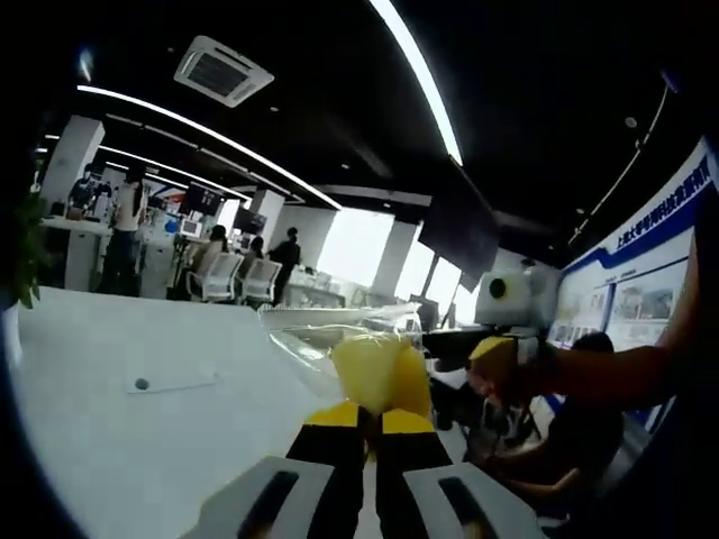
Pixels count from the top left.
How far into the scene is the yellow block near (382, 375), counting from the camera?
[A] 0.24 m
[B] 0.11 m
[B]
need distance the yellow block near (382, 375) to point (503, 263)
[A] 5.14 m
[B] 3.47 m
[B]
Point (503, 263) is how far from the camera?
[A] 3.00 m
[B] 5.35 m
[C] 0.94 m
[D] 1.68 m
[A]
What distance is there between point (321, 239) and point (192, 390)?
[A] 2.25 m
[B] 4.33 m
[B]
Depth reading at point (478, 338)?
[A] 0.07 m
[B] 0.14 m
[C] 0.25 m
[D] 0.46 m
[C]
